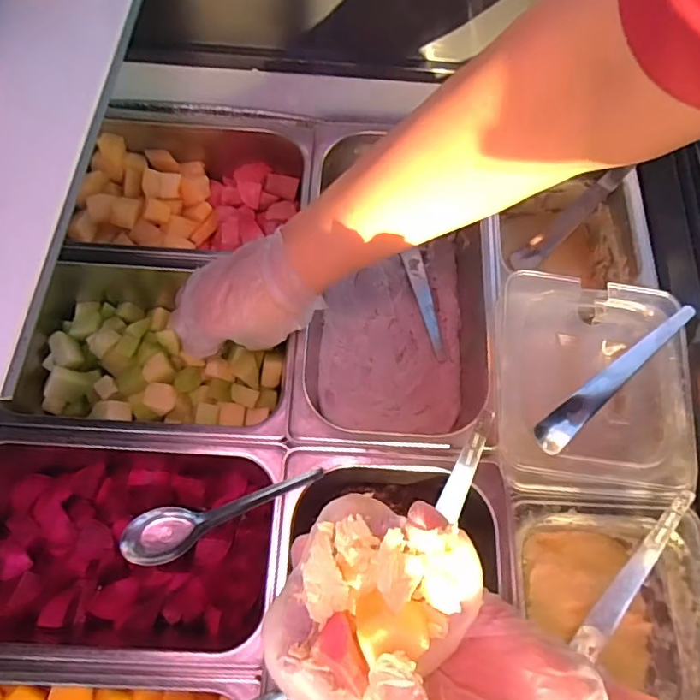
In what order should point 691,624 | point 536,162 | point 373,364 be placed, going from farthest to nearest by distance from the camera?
1. point 373,364
2. point 691,624
3. point 536,162

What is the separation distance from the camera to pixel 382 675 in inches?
8.95

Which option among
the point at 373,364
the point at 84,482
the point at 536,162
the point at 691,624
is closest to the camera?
the point at 536,162

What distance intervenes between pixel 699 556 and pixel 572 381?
162 mm

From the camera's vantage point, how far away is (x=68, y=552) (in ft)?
1.414

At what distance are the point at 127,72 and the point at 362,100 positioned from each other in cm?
22.7

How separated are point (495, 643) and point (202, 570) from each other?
0.273 m

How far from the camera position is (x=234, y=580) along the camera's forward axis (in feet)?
1.486

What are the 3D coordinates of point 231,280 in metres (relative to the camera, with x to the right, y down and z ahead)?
(-0.092, -0.054, 0.414)

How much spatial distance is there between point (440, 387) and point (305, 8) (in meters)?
0.362

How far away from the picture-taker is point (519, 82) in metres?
0.272

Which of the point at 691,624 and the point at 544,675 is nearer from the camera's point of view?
the point at 544,675

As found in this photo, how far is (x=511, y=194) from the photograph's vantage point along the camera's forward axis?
0.326m

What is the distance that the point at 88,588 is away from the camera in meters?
0.438

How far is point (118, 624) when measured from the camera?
423 mm

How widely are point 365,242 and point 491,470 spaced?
0.679 feet

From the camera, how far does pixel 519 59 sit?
0.268 m

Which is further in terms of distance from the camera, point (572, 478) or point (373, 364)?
point (373, 364)

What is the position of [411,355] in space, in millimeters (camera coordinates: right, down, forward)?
(62, 6, 543)

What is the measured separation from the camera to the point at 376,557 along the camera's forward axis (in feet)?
0.834

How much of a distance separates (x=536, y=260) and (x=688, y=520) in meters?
0.280

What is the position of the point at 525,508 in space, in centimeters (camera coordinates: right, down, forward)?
(13.9, 12.6, 42.5)

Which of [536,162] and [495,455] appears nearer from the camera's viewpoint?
[536,162]
